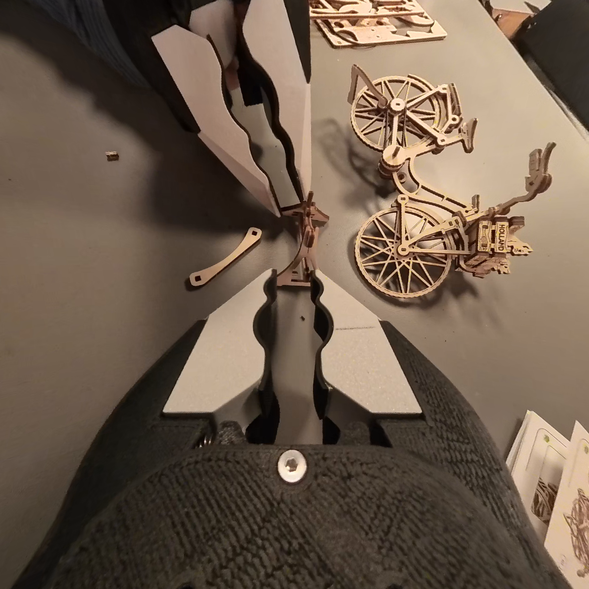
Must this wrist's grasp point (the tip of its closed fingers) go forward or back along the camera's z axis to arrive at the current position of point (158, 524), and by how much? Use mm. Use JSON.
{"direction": "back", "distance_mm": 111}

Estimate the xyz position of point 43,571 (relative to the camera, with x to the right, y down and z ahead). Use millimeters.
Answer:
(-41, 46, 41)

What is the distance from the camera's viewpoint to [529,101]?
29.2cm

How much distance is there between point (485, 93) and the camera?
0.919 feet

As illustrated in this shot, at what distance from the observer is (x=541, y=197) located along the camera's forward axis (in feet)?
0.78

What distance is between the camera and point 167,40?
0.382ft

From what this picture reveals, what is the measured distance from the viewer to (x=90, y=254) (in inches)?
5.65

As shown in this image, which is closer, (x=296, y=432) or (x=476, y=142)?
(x=296, y=432)

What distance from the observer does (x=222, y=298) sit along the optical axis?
0.15 meters

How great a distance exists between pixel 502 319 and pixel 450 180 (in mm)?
128

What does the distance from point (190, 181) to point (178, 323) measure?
0.10 meters

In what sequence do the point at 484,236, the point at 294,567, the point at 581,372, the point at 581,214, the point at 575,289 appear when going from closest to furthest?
the point at 294,567
the point at 484,236
the point at 581,372
the point at 575,289
the point at 581,214

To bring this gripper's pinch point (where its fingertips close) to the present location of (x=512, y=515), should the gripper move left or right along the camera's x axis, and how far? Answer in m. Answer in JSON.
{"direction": "right", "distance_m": 0.041}

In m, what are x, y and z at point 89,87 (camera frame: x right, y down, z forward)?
(-0.151, -0.152, 0.182)

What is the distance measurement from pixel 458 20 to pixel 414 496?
0.53 meters

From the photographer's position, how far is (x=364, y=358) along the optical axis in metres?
0.08

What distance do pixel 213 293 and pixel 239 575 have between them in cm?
12.7

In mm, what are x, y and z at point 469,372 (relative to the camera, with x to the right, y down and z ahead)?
(116, 52, 163)

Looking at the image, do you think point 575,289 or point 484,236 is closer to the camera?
point 484,236

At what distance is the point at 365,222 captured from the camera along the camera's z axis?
0.579 feet

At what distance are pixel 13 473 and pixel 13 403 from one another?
29 mm

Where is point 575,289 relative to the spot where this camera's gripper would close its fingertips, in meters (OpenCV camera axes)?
(0.234, 0.010, 0.052)

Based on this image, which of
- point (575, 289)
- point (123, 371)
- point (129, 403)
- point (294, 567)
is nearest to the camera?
point (294, 567)

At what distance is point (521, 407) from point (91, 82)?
0.38 meters

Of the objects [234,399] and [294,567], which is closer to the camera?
[294,567]

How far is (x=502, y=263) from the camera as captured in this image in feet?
0.55

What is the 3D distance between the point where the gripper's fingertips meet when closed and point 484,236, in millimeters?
121
